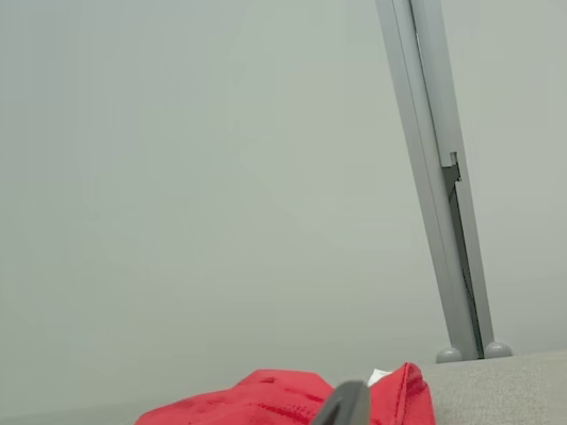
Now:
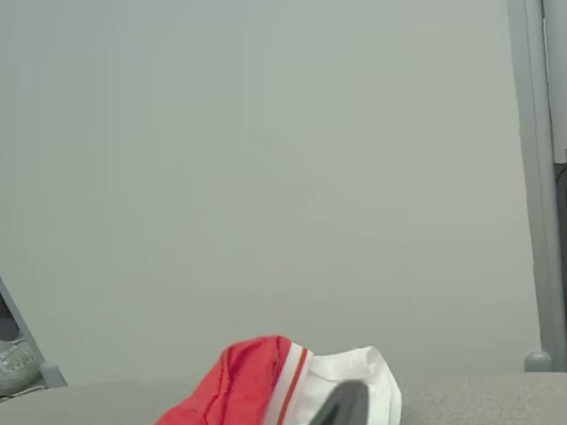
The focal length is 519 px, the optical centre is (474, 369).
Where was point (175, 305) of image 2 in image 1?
[73, 335]
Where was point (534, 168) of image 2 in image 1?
[423, 174]
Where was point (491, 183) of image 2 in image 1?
[383, 189]
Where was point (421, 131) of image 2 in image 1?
[309, 142]
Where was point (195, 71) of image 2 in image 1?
[71, 95]
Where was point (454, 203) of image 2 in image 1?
[349, 211]
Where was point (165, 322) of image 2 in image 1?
[64, 354]
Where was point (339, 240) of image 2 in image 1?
[238, 255]
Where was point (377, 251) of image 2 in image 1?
[279, 263]
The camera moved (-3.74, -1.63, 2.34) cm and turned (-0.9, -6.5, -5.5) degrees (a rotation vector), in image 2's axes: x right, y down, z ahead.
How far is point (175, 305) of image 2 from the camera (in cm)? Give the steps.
Match in image 1: (73, 335)
Lens distortion: too large to triangulate
Estimated depth ≈ 83.0 cm
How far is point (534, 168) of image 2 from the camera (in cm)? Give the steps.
Match in image 1: (423, 174)
Lens distortion: small
Without the rotation = (423, 174) rotated by (0.9, 6.5, 5.5) degrees = (501, 164)
Shift in x = 501 − 534 = -33 px
Pixels from centre = 501 − 474 = 27 px
Depth = (focal length × move right − pixels from centre × move ahead) / shift = (519 × (-3.74) − 27 × 2.34) / (-33) = (-1941.06 − 63.18) / (-33) = -2004.24 / (-33) = 60.7 cm
